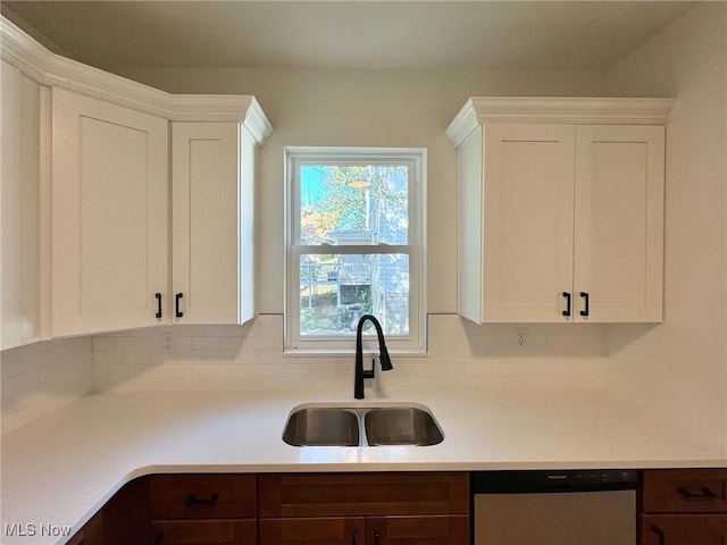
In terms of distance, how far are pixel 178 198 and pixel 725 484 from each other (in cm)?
231

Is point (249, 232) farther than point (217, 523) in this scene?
Yes

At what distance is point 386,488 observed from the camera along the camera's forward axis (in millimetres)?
1340

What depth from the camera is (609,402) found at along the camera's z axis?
186 cm

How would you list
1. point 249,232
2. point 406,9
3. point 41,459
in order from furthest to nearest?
1. point 249,232
2. point 406,9
3. point 41,459

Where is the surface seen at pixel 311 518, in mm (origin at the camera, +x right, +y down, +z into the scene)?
(-176, 839, 1333)

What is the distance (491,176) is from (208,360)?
163cm

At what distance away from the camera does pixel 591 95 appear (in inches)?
80.7

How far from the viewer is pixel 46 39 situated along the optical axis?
1.76m

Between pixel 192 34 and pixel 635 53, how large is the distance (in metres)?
2.06

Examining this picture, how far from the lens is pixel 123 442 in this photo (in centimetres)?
143

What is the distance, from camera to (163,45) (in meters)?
1.81

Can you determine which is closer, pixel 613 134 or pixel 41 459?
pixel 41 459

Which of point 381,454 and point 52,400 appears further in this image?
point 52,400

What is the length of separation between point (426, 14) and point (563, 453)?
174 cm

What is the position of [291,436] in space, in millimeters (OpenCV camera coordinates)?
(-326, 741, 1766)

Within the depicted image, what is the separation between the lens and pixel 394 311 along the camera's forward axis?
217cm

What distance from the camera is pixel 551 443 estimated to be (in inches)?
56.2

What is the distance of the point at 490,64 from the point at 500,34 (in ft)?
0.86

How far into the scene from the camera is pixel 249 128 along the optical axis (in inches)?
69.9

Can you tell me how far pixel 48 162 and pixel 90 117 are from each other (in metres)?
0.23

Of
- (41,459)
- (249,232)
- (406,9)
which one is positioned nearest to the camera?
(41,459)

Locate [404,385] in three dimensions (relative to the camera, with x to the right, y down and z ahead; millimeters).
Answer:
(216, 590, 2039)
